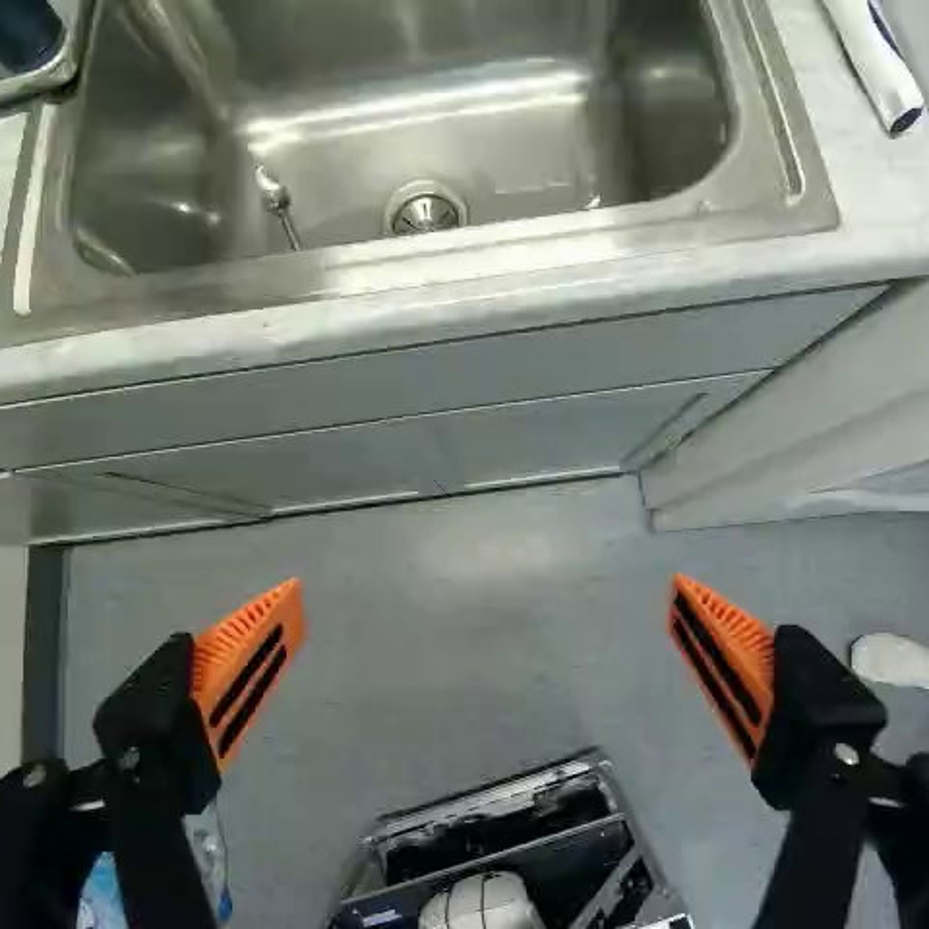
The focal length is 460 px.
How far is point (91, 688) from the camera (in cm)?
118.7
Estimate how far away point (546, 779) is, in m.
1.01
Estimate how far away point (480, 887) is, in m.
0.78
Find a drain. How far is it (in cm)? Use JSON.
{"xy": [422, 208], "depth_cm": 59.5}
